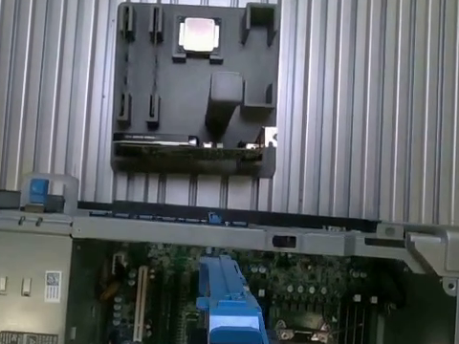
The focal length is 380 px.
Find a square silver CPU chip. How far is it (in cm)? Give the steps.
Position in the image: (198, 33)
Opposite edges: (179, 34), (218, 34)
Span in pixels = 218 - 179 = 39 px
True span ≈ 4.8 cm
Distance = focal length * true span / span in pixels = 380 * 4.8 / 39 = 46.8 cm
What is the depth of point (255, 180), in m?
0.479
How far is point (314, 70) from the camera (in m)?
0.484
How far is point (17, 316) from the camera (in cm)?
30.3
